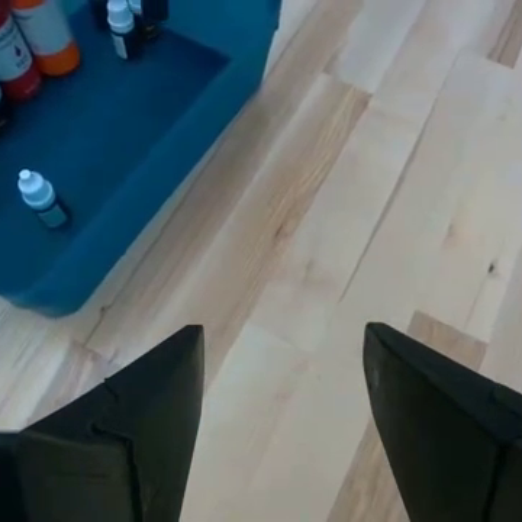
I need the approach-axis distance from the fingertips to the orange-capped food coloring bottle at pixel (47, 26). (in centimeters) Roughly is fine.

26 centimeters

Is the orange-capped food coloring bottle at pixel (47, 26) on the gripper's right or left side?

Left

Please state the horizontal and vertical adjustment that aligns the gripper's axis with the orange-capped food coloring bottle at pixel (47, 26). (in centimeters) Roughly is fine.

Left: 15 centimeters, up: 10 centimeters

